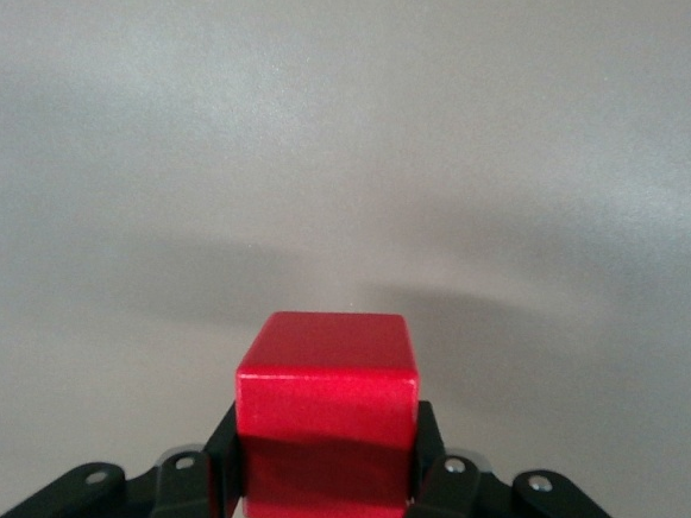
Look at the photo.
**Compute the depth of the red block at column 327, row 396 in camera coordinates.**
0.124m

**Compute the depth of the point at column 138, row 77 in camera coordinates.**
0.263m

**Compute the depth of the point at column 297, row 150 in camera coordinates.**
0.261m

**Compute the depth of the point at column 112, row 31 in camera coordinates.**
0.260m

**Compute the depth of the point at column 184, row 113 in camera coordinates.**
0.264m

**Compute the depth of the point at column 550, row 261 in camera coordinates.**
0.256m

